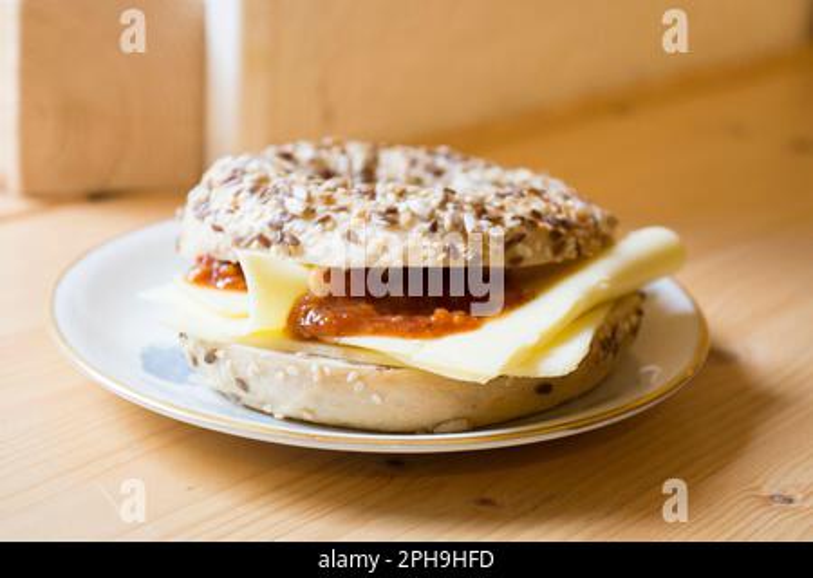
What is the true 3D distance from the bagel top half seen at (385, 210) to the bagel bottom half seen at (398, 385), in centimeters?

4.9 centimeters

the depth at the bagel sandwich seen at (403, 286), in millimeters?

501 millimeters

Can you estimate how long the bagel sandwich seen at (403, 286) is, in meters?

0.136 meters

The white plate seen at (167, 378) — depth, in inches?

20.4 inches

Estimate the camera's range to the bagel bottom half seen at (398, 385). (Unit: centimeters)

48.1 centimeters

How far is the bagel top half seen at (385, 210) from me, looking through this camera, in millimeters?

500 millimeters

